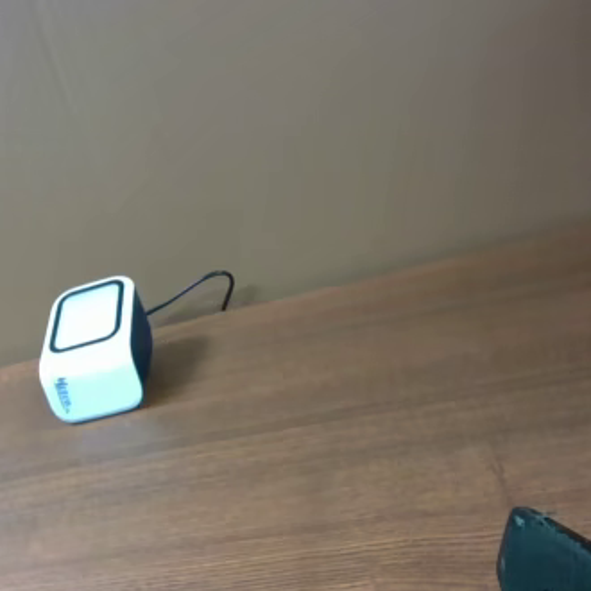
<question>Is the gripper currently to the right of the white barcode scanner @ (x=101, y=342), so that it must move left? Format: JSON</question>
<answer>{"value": true}</answer>
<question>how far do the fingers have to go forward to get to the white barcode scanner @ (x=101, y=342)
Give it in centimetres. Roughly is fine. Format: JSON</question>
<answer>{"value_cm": 38}</answer>
